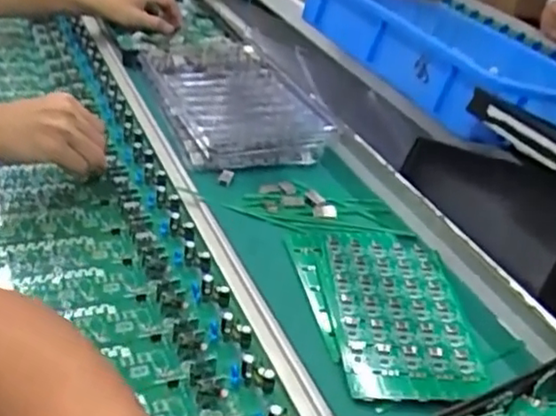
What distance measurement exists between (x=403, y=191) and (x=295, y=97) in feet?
0.684

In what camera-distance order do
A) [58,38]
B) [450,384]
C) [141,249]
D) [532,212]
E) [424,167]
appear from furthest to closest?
1. [58,38]
2. [424,167]
3. [532,212]
4. [141,249]
5. [450,384]

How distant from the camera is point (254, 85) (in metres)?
0.869

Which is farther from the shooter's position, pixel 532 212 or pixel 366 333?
pixel 532 212

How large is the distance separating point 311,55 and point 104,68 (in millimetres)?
378

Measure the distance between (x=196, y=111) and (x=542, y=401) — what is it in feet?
1.610

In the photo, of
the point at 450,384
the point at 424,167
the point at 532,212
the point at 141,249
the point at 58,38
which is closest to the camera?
the point at 450,384

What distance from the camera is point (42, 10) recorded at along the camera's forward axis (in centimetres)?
104.1

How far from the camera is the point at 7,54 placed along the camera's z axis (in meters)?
0.944

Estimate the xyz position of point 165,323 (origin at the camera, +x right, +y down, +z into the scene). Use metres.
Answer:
(-0.090, 0.092, 0.524)

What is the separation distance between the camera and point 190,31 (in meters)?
1.078

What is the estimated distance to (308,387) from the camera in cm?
47.4

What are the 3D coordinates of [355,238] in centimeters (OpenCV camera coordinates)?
(7.4, 2.9, 63.6)

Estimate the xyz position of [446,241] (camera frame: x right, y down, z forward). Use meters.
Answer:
(0.156, 0.031, 0.619)

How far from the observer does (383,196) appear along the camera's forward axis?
70.5 centimetres

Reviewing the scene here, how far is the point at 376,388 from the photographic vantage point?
18.84 inches

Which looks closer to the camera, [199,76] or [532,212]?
[532,212]

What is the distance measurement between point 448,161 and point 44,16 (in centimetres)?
67.7

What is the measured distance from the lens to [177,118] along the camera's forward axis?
77.8cm

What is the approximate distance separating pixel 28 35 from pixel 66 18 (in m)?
0.066

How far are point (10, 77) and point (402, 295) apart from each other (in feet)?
2.022

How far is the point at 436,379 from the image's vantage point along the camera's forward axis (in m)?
0.489

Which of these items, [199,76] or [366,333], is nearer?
[366,333]
